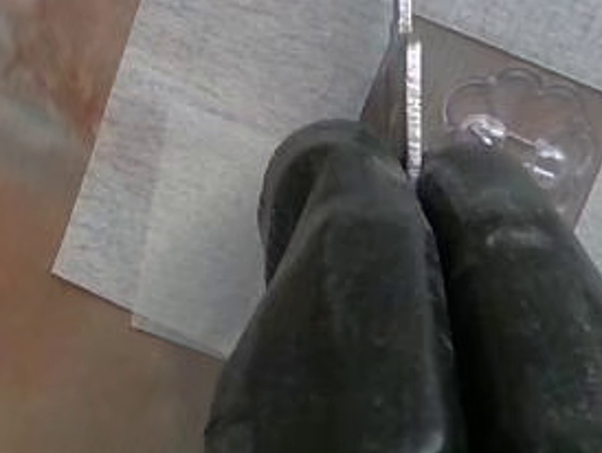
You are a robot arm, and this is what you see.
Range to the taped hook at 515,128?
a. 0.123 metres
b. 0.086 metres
a
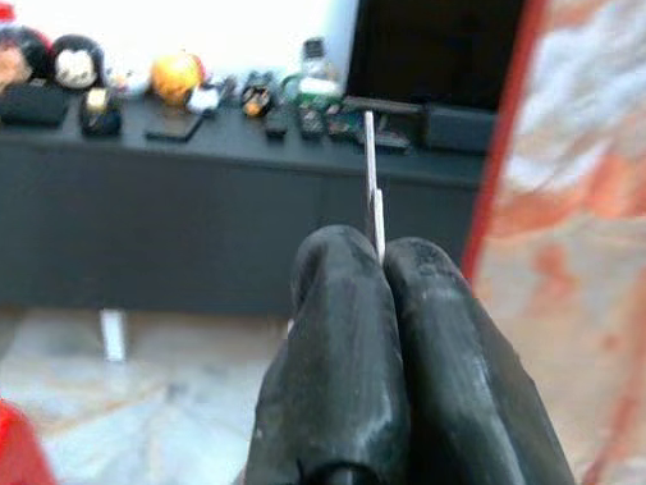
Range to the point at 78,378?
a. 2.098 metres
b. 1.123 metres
b
